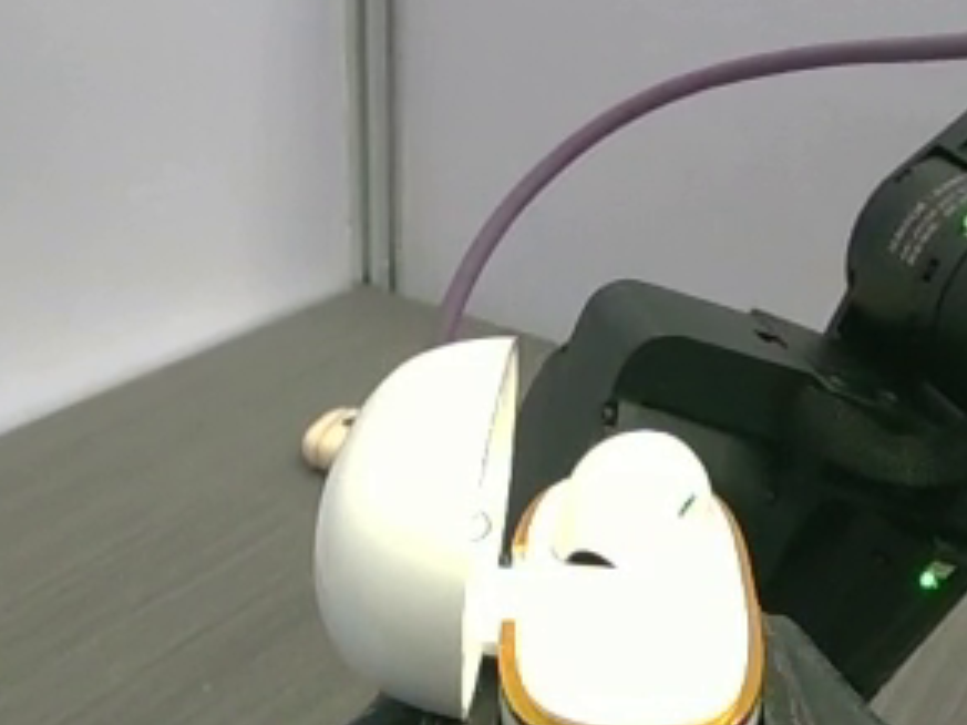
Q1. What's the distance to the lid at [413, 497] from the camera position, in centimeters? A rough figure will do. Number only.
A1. 10

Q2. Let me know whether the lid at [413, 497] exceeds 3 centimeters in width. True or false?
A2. False

